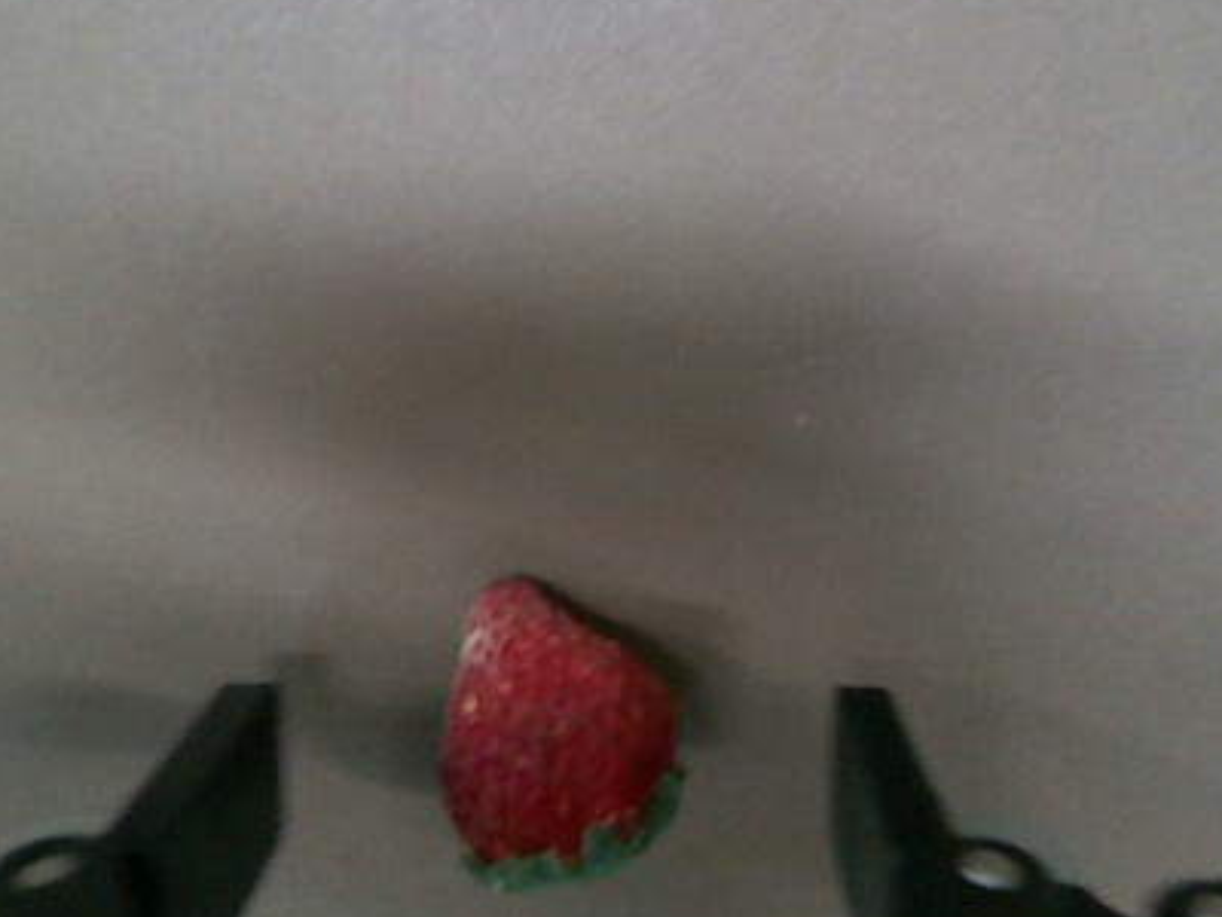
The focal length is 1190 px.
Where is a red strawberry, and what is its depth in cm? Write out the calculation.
Pixel: (563, 777)
Edge pixels: (545, 590), (569, 877)
Size in pixels = √((569 - 545)² + (877 - 590)²) = 288 px
True size ≈ 3.5 cm
Distance from the camera = focal length × true size / size in pixels = 1190 × 3.5 / 288 = 14.5 cm
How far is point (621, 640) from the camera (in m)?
0.164
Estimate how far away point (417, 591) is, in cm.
16.2
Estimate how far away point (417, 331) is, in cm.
15.5
